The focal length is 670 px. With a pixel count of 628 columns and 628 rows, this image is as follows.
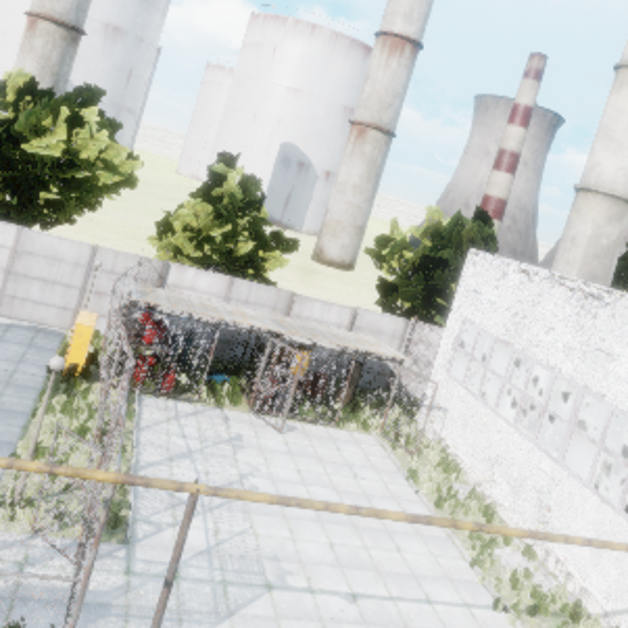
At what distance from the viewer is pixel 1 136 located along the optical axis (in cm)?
2907

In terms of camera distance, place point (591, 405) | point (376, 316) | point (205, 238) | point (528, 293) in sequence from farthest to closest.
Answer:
point (376, 316)
point (205, 238)
point (591, 405)
point (528, 293)

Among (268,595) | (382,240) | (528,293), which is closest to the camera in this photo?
(268,595)

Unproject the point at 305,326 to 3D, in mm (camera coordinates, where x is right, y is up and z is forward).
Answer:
(-269, -333, 27581)

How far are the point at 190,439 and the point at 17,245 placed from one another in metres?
11.7

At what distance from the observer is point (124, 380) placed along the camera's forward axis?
14.6 m

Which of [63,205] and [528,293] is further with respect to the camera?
[63,205]

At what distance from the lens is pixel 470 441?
2529cm

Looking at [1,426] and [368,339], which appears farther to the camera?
[368,339]

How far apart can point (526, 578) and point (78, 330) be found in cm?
1562

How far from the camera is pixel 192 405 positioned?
24.6 meters

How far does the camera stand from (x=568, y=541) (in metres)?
10.7

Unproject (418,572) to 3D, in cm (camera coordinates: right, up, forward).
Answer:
(271, -640, 1793)

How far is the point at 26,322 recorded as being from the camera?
1112 inches

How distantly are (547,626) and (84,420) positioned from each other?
43.5 feet

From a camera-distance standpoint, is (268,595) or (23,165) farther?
(23,165)

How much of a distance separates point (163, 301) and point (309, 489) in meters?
8.45

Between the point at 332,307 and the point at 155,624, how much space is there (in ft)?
72.7

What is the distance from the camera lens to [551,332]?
21.8m

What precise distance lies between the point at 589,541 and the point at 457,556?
9.02 meters

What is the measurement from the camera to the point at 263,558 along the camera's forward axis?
1669 cm

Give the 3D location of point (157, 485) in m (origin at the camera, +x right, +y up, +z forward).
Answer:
(-1.93, -2.06, 8.92)

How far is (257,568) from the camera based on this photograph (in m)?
16.2
